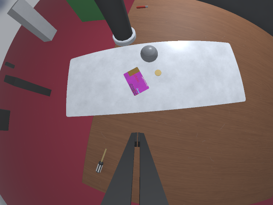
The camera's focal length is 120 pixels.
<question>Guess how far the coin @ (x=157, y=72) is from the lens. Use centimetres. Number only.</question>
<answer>38.2</answer>
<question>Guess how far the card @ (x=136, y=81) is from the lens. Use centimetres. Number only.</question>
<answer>38.9</answer>
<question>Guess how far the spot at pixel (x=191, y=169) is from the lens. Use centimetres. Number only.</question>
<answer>32.2</answer>
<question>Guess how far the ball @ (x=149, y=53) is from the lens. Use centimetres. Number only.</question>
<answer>34.2</answer>
